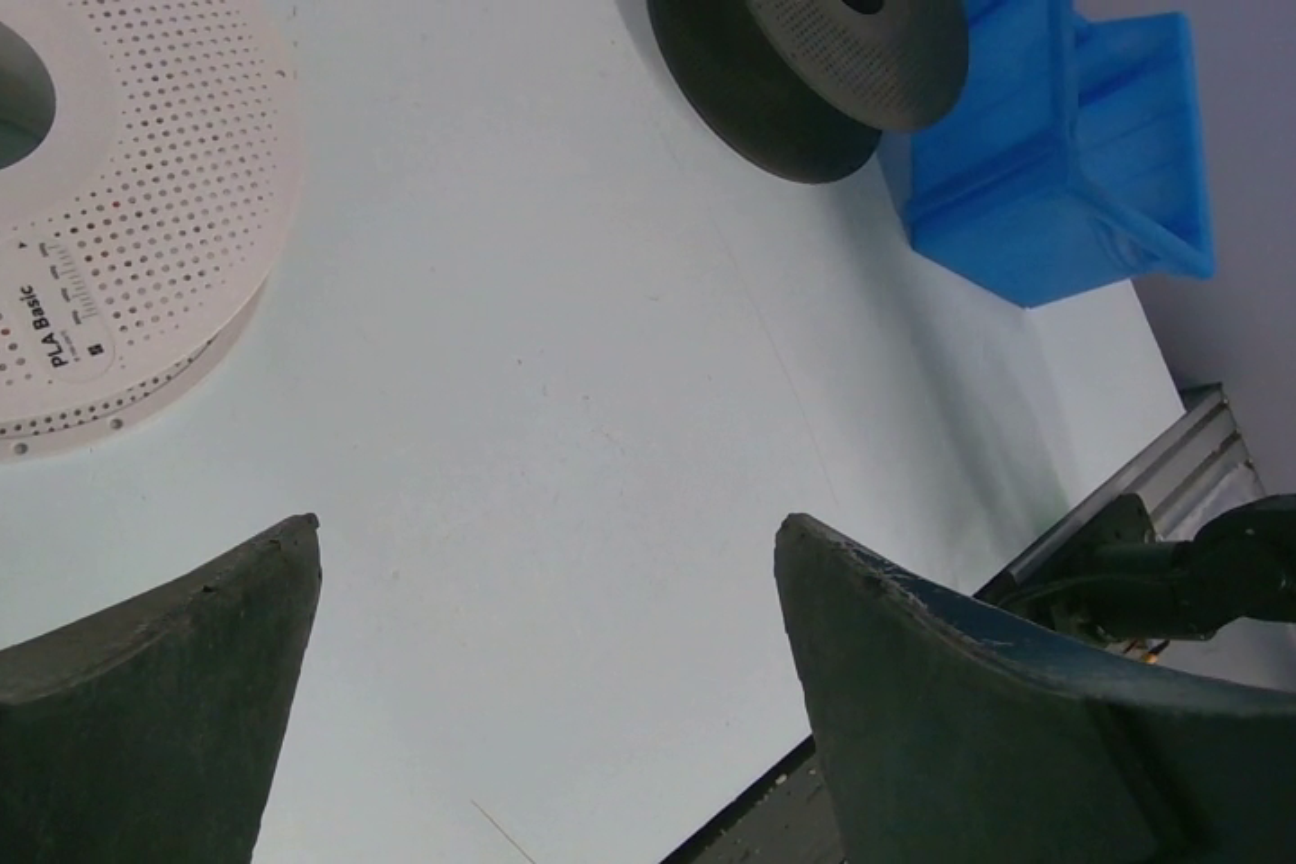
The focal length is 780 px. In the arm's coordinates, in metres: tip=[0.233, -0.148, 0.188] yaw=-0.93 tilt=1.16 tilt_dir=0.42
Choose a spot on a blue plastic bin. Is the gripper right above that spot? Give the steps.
Blue plastic bin: at (1057, 207)
Going straight down, the gripper lands at: (344, 576)
Gap right in the picture ≈ 0.381 m
Gap up in the picture ≈ 0.215 m
Picture right, in the arm's axes = (cos(yaw), sin(yaw)) = (cos(-0.93), sin(-0.93)) = (0.598, -0.802)
Picture up, in the arm's axes = (-sin(yaw), cos(yaw)) = (0.802, 0.598)
Move = gap right * picture right + gap up * picture up = 0.381 * (0.598, -0.802) + 0.215 * (0.802, 0.598) = (0.400, -0.177) m
Target = tip + move = (0.233, -0.148) + (0.400, -0.177) = (0.633, -0.325) m
Distance to move = sqrt(0.400^2 + (-0.177)^2) = 0.437 m
Lined up (within 0.02 m)? 0.437 >= 0.02, so no
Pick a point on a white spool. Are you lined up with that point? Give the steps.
White spool: at (13, 288)
Going straight down, the gripper lands at: (344, 576)
Gap right in the picture ≈ -0.111 m
Gap up in the picture ≈ 0.074 m
Picture right, in the arm's axes = (cos(yaw), sin(yaw)) = (cos(-0.93), sin(-0.93)) = (0.598, -0.802)
Picture up, in the arm's axes = (-sin(yaw), cos(yaw)) = (0.802, 0.598)
Move = gap right * picture right + gap up * picture up = -0.111 * (0.598, -0.802) + 0.074 * (0.802, 0.598) = (-0.007, 0.133) m
Target = tip + move = (0.233, -0.148) + (-0.007, 0.133) = (0.226, -0.015) m
Distance to move = sqrt((-0.007)^2 + 0.133^2) = 0.133 m
Lined up (within 0.02 m)? 0.133 >= 0.02, so no
